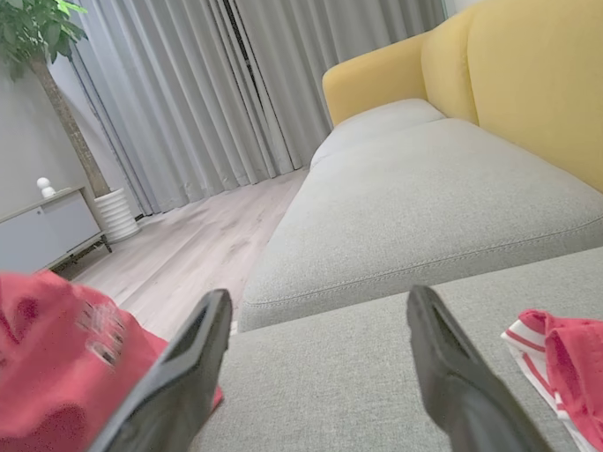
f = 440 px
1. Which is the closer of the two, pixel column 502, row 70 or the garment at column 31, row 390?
the garment at column 31, row 390
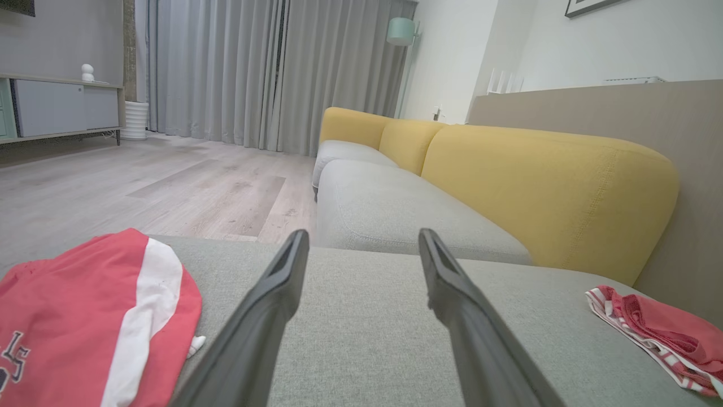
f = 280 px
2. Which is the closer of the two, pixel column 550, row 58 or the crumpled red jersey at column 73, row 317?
the crumpled red jersey at column 73, row 317
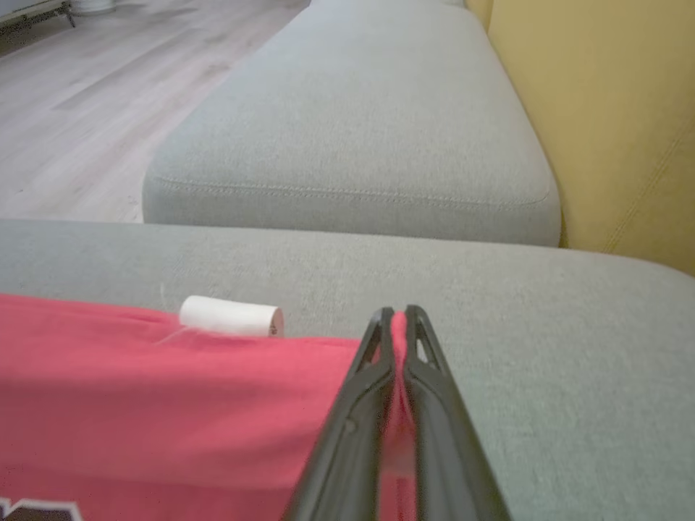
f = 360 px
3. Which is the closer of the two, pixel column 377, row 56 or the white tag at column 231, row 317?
the white tag at column 231, row 317
